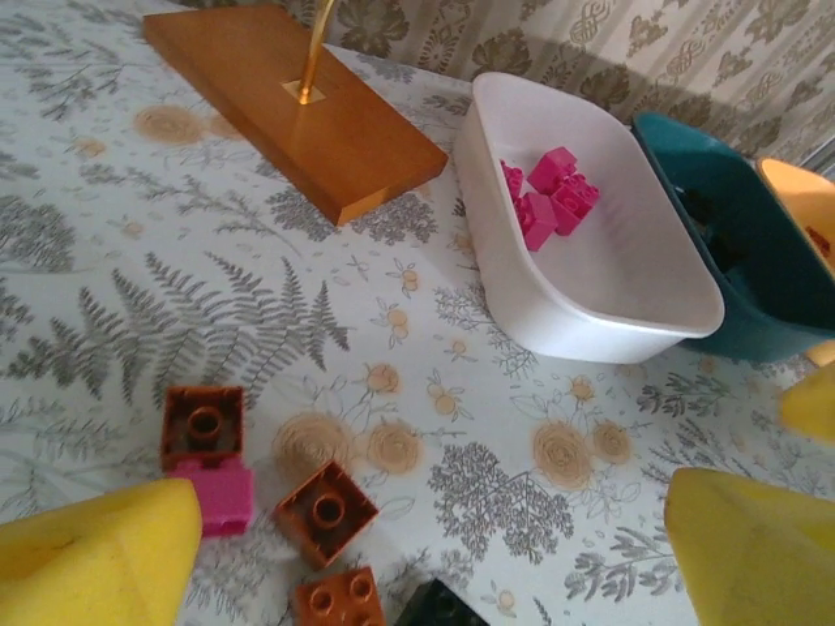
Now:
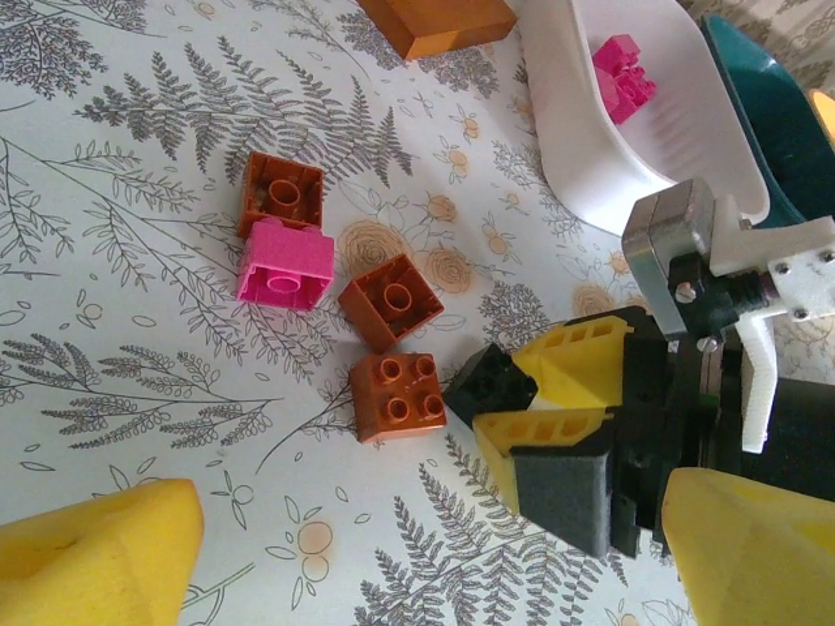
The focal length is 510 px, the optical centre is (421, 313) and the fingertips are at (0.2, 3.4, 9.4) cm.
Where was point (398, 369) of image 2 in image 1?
[330, 600]
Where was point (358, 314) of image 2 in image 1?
[291, 533]
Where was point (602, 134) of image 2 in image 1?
[529, 280]
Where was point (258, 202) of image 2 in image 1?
[180, 435]
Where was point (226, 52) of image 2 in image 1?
[154, 268]
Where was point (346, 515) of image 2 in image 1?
out of view
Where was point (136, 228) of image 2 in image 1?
[58, 486]
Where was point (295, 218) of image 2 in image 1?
[216, 447]
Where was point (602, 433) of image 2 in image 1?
out of view
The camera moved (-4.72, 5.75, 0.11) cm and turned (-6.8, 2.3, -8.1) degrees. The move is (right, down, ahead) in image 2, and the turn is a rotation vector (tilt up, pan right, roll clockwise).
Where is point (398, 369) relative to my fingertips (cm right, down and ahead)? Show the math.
Same point in image 1: (330, 600)
Lens distortion: small
Without the rotation = (330, 600) rotated by (6.8, -2.3, 8.1) degrees = (281, 511)
Disparity in y = 511 - 369 = 142 px
Pixels from centre = 511 - 313 = 198 px
Depth = (focal length × move down - pixels from centre × move ahead) / disparity = (510 × 5.75 - 198 × 0.11) / 142 = (2932.5 - 21.78) / 142 = 2910.72 / 142 = 20.5 cm
Right of the camera = (x - centre x) × depth / focal length = (398 - 421) × 20.5 / 510 = -0.9 cm
Down from the camera = (y - centre y) × depth / focal length = (369 - 313) × 20.5 / 510 = 2.3 cm
Offset = (right, down, depth) - fingertips = (-0.9, 2.3, 20.5) - (0.2, 3.4, 9.4) = (-1.1, -1.1, 11.1) cm
Is that point where the fingertips would close? no
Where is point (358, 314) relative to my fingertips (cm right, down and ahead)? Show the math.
Same point in image 1: (291, 533)
Lens distortion: small
Without the rotation = (291, 533) rotated by (6.8, -2.3, 8.1) degrees = (250, 446)
Disparity in y = 446 - 314 = 132 px
Pixels from centre = 446 - 313 = 133 px
Depth = (focal length × move down - pixels from centre × move ahead) / disparity = (510 × 5.75 - 133 × 0.11) / 132 = (2932.5 - 14.63) / 132 = 2917.87 / 132 = 22.1 cm
Right of the camera = (x - centre x) × depth / focal length = (358 - 421) × 22.1 / 510 = -2.7 cm
Down from the camera = (y - centre y) × depth / focal length = (314 - 313) × 22.1 / 510 = 0.0 cm
Offset = (right, down, depth) - fingertips = (-2.7, 0.0, 22.1) - (0.2, 3.4, 9.4) = (-2.9, -3.4, 12.7) cm
Is that point where the fingertips would close? no
